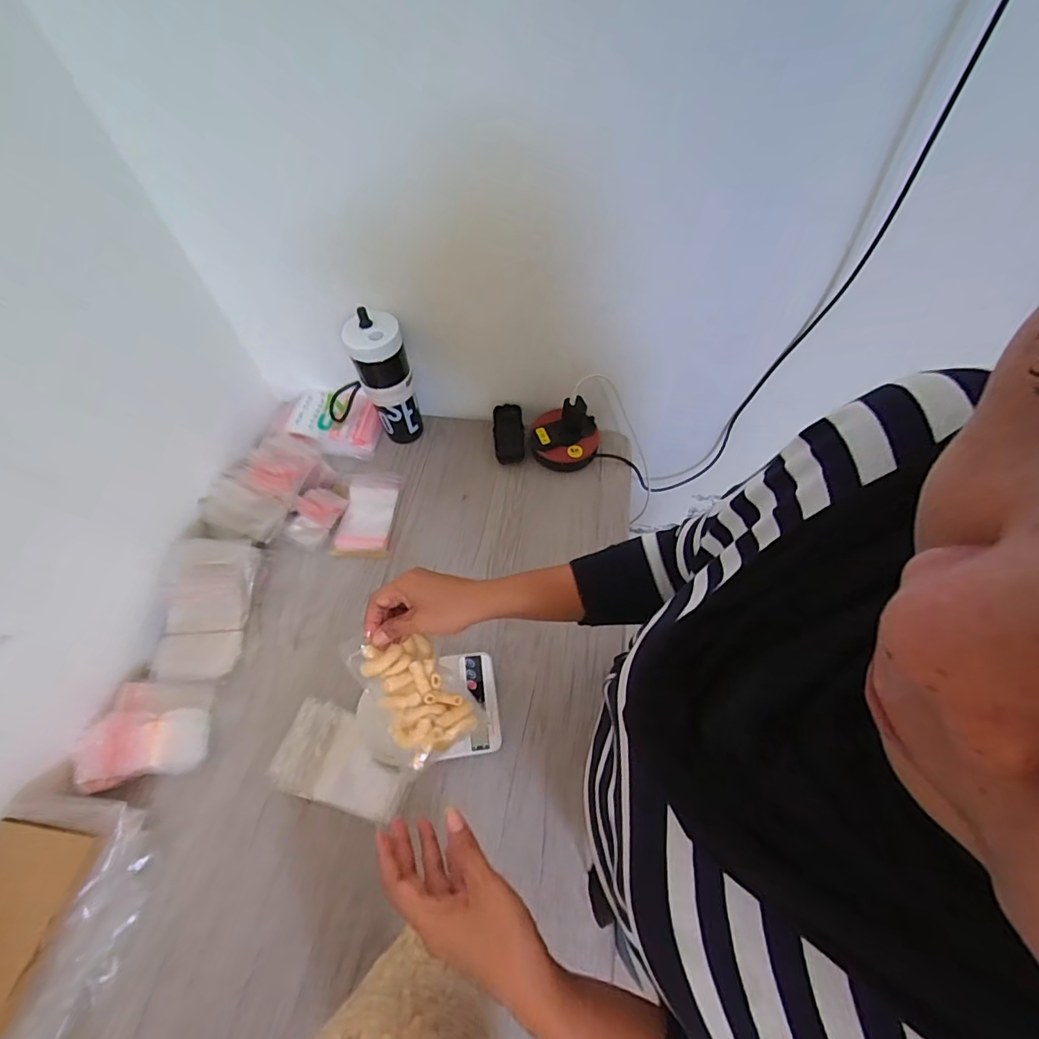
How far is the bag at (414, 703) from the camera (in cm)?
48.9
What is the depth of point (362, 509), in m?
0.826
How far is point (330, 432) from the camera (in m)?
0.878
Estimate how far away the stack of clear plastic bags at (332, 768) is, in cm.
63.9
